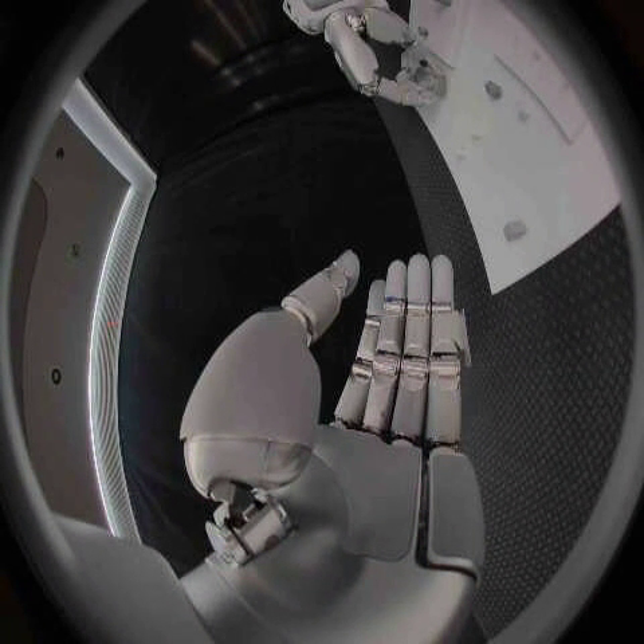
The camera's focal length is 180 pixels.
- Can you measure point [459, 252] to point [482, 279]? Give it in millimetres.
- 63 millimetres
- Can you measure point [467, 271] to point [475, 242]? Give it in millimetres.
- 42 millimetres
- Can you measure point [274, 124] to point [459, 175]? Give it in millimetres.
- 1217 millimetres
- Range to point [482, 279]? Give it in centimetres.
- 19.6 centimetres
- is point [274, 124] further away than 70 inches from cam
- No
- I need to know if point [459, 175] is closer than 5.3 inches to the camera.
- No
